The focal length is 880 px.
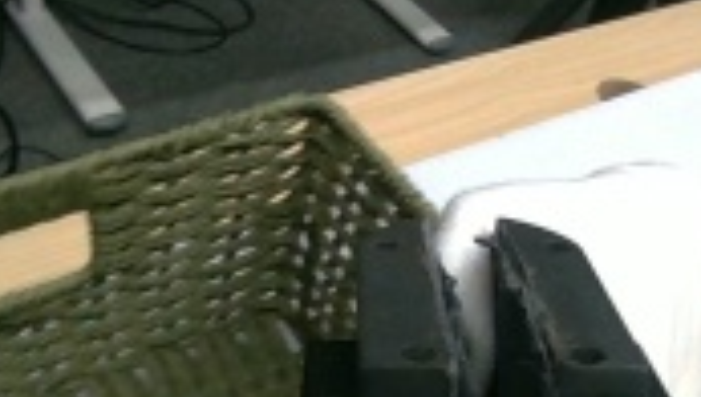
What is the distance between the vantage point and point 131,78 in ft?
5.379

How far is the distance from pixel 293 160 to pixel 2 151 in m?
1.233

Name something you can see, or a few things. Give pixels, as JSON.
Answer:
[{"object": "white cloth", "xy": [609, 257]}]

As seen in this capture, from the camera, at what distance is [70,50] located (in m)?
1.615

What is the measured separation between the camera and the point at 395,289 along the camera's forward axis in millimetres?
93

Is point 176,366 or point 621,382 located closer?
point 621,382

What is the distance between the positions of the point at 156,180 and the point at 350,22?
164.9 cm

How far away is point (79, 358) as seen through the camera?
34.0cm

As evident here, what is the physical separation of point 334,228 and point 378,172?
41 mm

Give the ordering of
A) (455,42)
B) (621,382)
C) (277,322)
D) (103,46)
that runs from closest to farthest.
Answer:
(621,382) → (277,322) → (103,46) → (455,42)

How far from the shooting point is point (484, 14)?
80.42 inches

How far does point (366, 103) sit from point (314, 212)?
24.1cm

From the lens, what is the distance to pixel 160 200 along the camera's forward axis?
0.309 metres

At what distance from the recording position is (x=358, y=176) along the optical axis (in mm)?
317

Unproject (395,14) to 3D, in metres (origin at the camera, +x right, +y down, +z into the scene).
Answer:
(0.099, -0.400, 1.929)

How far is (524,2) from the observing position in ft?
6.956

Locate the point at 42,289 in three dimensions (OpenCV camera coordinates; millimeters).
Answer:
(-106, 32, 304)
